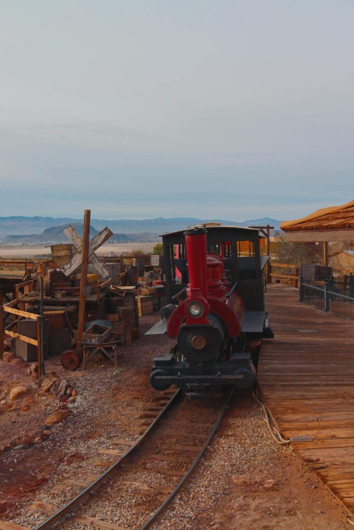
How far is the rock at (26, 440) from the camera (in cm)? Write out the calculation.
Endpoints: (16, 439), (34, 439)
Physical size: about 26.4 cm
Apparent size = 34 - 16 = 18 px
Focal length: about 460 px
Depth = focal length * physical size / apparent size = 460 * 26.4 / 18 = 674.7 cm
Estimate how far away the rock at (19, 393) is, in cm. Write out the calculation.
Endpoints: (9, 398), (27, 387)
Physical size: about 42.3 cm
Apparent size = sqrt((27 - 9)^2 + (398 - 387)^2) = 21 px
Depth = focal length * physical size / apparent size = 460 * 42.3 / 21 = 926.6 cm
